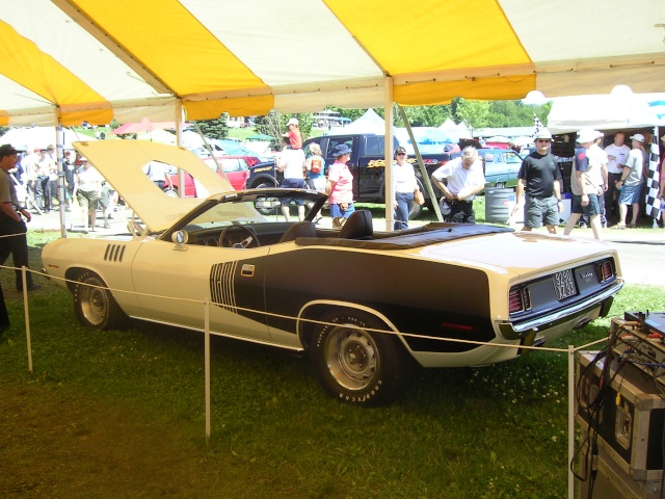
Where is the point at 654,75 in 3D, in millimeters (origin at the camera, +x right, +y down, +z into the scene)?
(2864, -1550, 5773)

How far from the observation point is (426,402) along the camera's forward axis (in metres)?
4.25

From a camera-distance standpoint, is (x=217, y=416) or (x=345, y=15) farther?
(x=345, y=15)

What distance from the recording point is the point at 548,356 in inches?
201

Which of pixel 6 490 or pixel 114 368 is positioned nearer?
pixel 6 490

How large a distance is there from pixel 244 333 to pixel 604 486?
2.82 m

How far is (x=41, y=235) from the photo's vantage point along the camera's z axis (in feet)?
45.6

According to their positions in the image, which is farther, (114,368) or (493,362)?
(114,368)

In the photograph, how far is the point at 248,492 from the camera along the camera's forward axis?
3295 millimetres

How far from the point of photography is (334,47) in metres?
7.09

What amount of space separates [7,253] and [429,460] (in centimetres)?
640

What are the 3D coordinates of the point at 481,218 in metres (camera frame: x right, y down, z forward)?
(3.47, -0.71, 15.11)

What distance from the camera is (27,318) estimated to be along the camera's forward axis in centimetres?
518

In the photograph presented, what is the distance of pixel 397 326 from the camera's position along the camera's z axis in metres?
3.86

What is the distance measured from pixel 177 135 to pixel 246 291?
5989mm

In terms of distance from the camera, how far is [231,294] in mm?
4703

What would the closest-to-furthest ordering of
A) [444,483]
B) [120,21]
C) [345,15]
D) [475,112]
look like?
[444,483]
[345,15]
[120,21]
[475,112]

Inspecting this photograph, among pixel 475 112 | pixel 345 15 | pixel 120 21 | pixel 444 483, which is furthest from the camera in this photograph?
pixel 475 112

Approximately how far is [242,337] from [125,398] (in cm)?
92

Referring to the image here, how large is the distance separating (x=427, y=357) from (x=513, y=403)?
2.59 feet

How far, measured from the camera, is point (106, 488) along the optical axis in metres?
3.38

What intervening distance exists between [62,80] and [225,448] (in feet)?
28.0

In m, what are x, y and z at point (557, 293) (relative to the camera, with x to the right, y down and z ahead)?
(1.38, 0.27, 3.98)
